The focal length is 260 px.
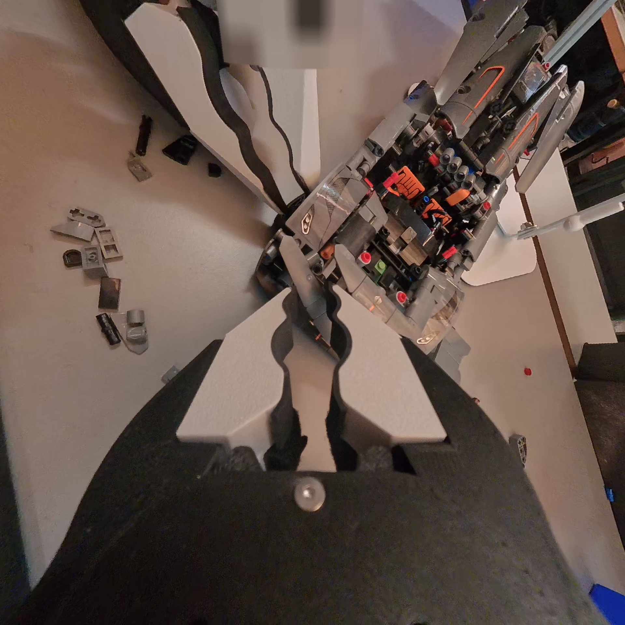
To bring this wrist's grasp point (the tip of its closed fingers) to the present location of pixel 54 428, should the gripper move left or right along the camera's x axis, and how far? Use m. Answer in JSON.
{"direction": "left", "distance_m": 0.118}

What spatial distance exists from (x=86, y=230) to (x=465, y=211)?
0.245 meters

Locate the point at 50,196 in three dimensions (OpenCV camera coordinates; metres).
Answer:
(-0.132, -0.059, 0.132)

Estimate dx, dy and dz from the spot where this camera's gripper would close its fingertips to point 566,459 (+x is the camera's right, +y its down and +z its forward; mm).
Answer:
(289, 183, 146)

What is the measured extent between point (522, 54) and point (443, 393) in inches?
10.16

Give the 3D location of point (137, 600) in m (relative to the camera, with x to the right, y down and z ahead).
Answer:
(-0.025, 0.041, 0.038)

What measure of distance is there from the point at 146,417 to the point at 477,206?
23.9 cm

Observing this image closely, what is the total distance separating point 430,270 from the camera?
161mm

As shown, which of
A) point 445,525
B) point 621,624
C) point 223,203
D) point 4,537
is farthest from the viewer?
point 621,624

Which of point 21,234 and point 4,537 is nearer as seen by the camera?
point 4,537

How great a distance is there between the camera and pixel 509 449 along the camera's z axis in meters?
0.061

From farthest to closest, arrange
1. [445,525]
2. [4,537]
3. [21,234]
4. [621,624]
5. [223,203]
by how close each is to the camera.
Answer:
1. [621,624]
2. [223,203]
3. [21,234]
4. [4,537]
5. [445,525]

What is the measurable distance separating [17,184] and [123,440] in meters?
0.150

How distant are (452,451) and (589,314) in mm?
496

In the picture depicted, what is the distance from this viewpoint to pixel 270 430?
2.76 inches

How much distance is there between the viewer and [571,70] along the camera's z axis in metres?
1.337

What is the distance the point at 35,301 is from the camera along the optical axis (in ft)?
0.405

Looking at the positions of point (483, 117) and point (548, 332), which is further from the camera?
point (548, 332)

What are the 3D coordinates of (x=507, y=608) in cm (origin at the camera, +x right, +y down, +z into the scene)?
(2.8, 4.2, 3.8)

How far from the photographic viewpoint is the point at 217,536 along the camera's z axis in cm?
4.4

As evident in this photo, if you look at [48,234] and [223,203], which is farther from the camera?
[223,203]

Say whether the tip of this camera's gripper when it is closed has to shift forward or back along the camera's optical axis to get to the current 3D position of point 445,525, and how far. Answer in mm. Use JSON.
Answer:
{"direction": "back", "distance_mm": 107}

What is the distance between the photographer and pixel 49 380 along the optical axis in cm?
12.1

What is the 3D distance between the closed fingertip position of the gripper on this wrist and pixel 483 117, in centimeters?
17.1

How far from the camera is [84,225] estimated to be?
133 millimetres

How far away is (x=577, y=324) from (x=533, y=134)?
306 millimetres

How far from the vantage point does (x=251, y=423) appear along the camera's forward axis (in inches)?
2.59
